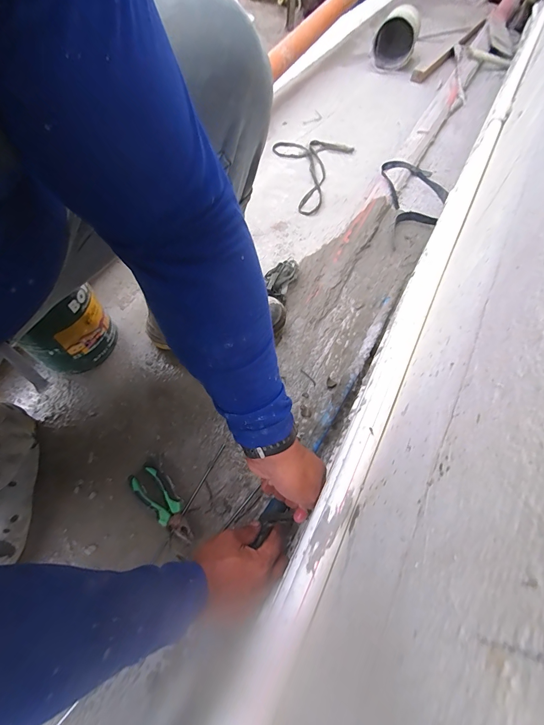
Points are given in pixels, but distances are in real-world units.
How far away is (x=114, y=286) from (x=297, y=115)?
0.894 meters

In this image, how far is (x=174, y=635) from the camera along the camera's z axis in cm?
33.5

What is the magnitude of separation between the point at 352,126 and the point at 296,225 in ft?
1.840

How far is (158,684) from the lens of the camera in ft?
1.418

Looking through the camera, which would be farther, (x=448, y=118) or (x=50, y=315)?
(x=448, y=118)

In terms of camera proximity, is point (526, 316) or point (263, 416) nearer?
point (526, 316)

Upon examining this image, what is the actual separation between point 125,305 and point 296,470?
59.9 centimetres

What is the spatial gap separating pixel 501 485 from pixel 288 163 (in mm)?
1155

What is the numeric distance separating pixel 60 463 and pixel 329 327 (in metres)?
0.591

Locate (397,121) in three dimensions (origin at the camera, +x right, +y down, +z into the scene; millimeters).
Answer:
(448, -862, 1173)

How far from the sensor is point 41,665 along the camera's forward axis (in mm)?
216

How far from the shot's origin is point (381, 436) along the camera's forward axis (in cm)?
34.5

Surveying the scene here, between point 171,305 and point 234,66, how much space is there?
233 mm

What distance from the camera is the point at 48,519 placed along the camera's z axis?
0.528 m

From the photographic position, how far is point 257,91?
0.342 m

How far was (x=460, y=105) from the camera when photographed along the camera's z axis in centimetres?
118.2

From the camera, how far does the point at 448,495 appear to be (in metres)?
0.139

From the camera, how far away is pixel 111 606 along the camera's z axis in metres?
0.278

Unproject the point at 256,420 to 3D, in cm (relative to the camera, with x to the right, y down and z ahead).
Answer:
(-1.6, 6.1, 34.8)

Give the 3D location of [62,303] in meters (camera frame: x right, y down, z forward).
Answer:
(-0.354, -0.099, 0.555)

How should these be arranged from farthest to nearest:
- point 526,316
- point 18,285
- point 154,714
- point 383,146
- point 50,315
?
point 383,146 → point 50,315 → point 154,714 → point 18,285 → point 526,316

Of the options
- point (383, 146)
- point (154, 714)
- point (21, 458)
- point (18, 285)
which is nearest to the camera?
point (18, 285)

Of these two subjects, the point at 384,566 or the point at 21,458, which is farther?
the point at 21,458
